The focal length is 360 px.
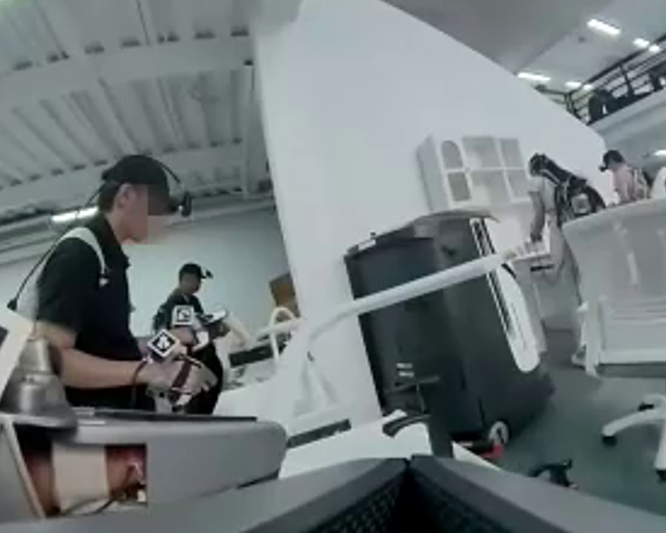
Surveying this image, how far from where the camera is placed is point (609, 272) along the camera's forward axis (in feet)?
2.931

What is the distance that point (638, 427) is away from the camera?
102.7 cm

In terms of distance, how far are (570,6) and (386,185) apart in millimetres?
5219

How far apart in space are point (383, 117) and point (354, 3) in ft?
3.884

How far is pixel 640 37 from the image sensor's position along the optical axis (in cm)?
450.2

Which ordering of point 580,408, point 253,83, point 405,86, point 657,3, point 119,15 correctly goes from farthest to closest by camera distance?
point 657,3
point 405,86
point 253,83
point 119,15
point 580,408

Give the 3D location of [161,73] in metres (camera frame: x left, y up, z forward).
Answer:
(1.108, 1.188, 2.127)

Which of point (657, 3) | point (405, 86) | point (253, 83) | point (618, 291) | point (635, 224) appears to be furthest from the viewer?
point (657, 3)

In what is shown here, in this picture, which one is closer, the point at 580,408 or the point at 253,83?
the point at 580,408

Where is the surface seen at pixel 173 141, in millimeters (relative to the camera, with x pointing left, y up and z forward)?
(1579, 1200, 3460)

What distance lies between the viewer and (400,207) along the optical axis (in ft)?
8.972

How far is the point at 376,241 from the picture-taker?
151.9 cm

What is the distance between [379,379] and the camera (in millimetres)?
1716

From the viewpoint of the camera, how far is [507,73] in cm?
329.7

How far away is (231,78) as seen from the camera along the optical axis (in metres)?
2.685

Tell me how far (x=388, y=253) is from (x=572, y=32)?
686.1 centimetres

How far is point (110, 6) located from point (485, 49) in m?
6.360

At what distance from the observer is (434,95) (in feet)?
9.736

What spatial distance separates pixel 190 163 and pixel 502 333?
11.789 ft

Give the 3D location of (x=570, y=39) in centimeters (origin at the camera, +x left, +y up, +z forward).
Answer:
(-435.3, 447.9, 545.0)

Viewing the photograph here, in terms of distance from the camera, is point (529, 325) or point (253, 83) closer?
point (529, 325)

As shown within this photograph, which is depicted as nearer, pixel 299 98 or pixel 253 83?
pixel 299 98

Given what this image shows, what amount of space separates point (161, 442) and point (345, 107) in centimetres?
284.0
